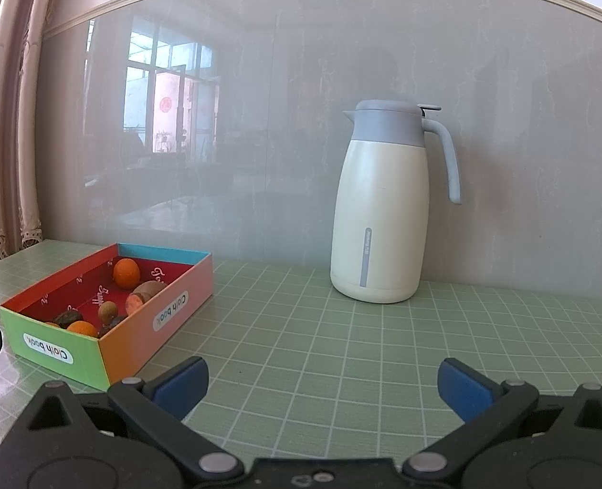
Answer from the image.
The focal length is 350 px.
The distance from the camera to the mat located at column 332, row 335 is 15 in.
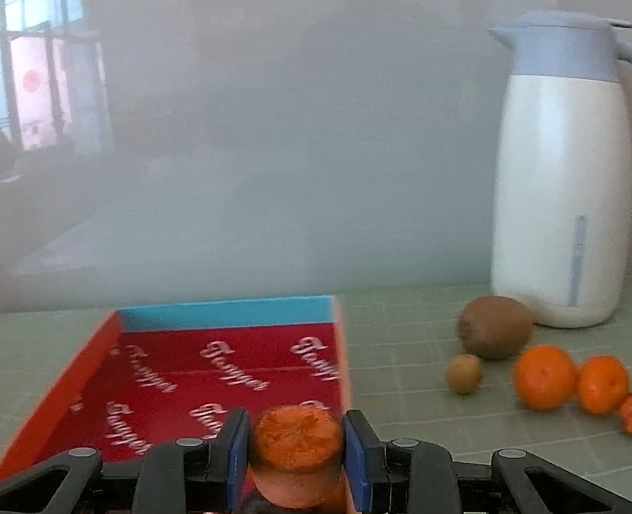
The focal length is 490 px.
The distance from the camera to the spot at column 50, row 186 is 19 in.
